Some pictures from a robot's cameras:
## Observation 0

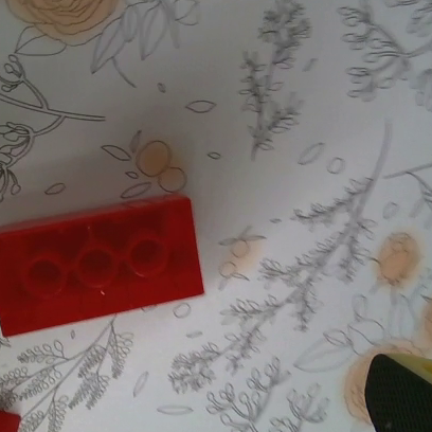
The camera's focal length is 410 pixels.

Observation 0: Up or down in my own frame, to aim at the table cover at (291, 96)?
up

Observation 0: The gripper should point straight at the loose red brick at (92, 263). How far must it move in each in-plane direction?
left 0.022 m / up 0.006 m

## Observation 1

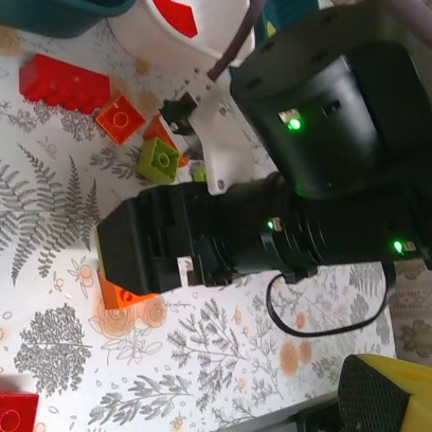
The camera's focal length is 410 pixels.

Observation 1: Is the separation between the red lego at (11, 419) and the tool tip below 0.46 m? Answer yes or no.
yes

